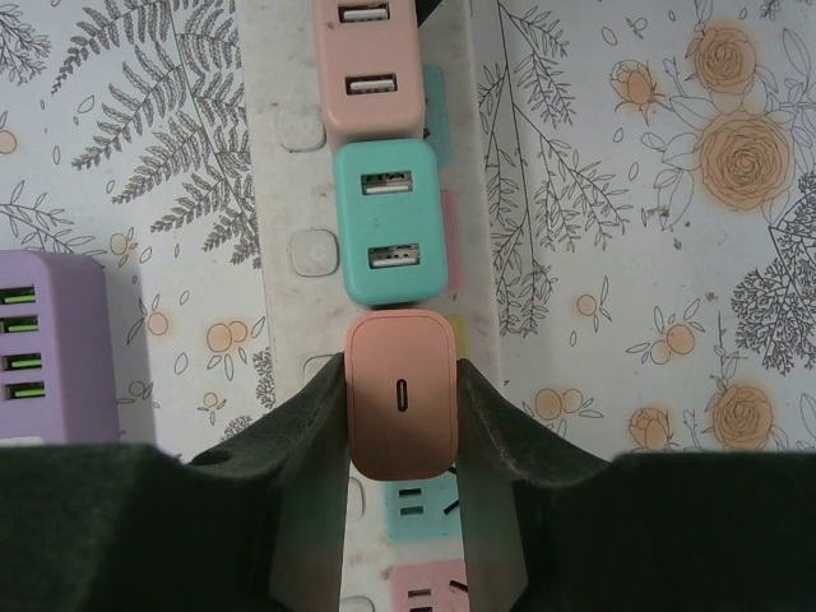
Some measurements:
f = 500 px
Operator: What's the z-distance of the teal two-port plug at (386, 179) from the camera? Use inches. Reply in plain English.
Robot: The estimated depth of the teal two-port plug at (386, 179) from the camera is 4.9 inches.
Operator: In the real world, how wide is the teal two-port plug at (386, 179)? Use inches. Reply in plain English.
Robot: The breadth of the teal two-port plug at (386, 179) is about 1.0 inches.
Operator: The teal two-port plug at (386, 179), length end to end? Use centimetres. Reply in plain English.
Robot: The overall length of the teal two-port plug at (386, 179) works out to 4.0 centimetres.
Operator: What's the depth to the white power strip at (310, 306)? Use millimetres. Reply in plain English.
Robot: The white power strip at (310, 306) appears at a camera distance of 167 millimetres.
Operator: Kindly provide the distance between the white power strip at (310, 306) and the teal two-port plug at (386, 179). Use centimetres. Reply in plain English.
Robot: The white power strip at (310, 306) and the teal two-port plug at (386, 179) sit about 6.0 centimetres from each other.
